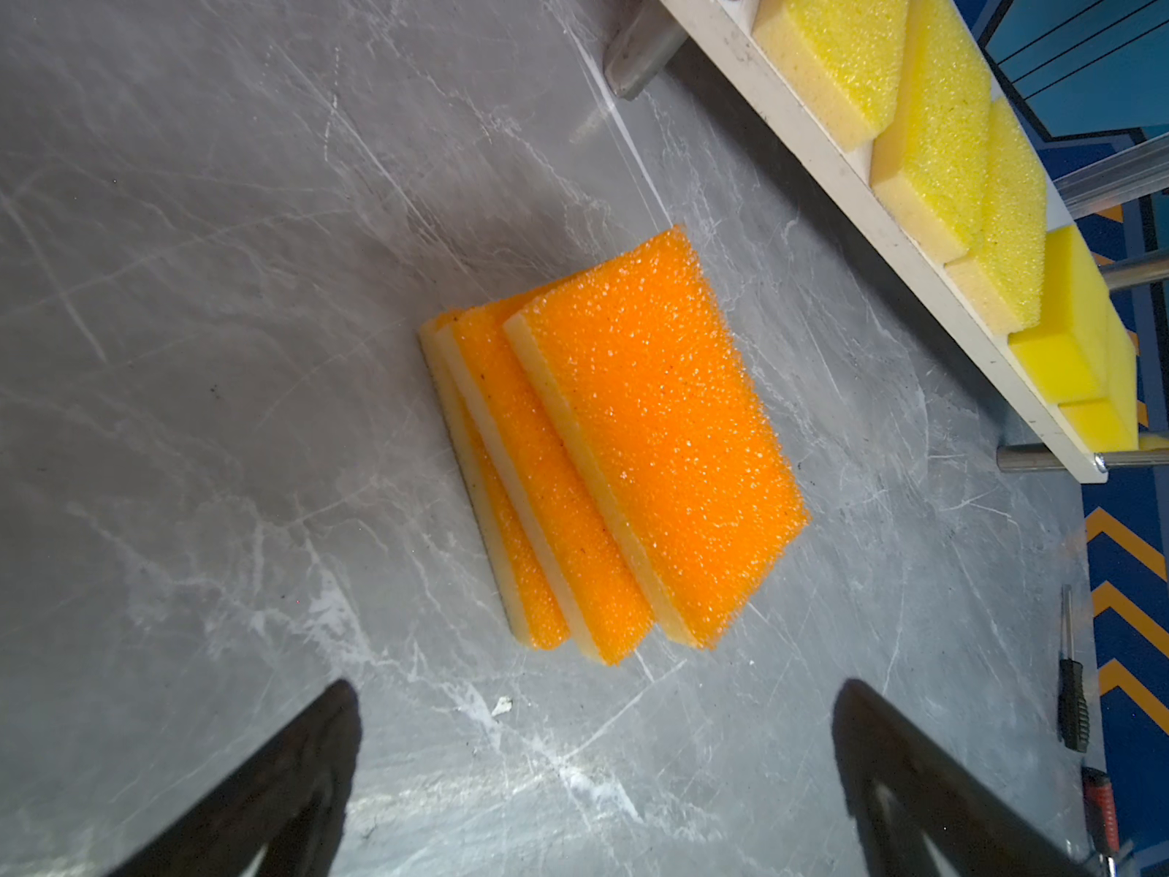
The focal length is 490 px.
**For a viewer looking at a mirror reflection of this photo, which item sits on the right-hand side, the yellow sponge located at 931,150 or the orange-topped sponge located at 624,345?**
The orange-topped sponge

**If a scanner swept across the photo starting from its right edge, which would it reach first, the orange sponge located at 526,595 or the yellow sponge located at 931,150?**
The yellow sponge

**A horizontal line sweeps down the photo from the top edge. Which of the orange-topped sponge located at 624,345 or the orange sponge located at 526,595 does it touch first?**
The orange-topped sponge

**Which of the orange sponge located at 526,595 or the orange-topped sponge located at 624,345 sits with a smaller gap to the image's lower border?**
The orange sponge

